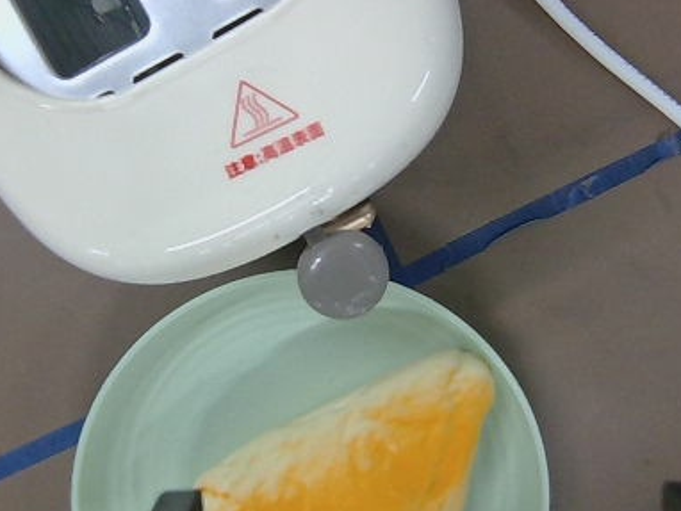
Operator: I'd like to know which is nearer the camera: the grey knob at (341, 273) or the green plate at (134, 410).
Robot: The grey knob is closest.
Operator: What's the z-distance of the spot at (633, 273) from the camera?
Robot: Somewhere near 35.6 cm.
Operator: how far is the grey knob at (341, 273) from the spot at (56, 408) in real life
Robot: I'd say 20.7 cm.
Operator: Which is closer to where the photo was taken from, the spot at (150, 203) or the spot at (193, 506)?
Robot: That's the spot at (193, 506).
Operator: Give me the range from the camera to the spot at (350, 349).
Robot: The spot at (350, 349) sits about 35.9 cm away.
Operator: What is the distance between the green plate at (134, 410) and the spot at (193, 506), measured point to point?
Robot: approx 22.4 cm
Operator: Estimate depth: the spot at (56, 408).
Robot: Roughly 37.1 cm.
